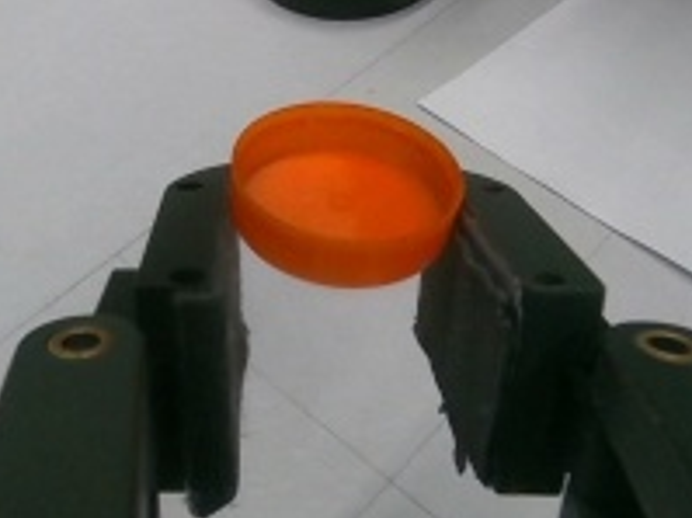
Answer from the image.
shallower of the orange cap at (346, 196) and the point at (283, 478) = The orange cap at (346, 196).
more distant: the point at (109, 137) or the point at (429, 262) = The point at (109, 137).
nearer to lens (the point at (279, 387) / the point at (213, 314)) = The point at (213, 314).
